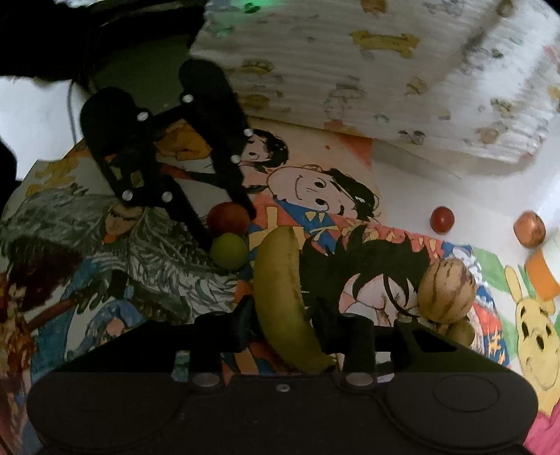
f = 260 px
How far do you reckon pixel [415, 57] is from pixel [410, 99] (cm)? No need to be exact. Leave out the unit. 6
Measured from the camera, is pixel [415, 57] farther than pixel [123, 417]? Reply YES or NO. YES.
Which one is closer up, pixel [410, 99] or pixel [102, 388]? pixel [102, 388]
Of the two, pixel [178, 280] and pixel [121, 162], which one is farther back? pixel [178, 280]
need distance pixel [121, 162] to pixel [123, 417]
Report lengths in cm. No need to be exact. Leave out the unit. 15
Is pixel [436, 180] nearer than 20 cm to the camera or not? Reply YES or NO. NO.
Estimate the true distance between pixel [102, 388] and pixel [178, 280]. Report lengths in cm. No need to be exact. Leave out the unit. 13
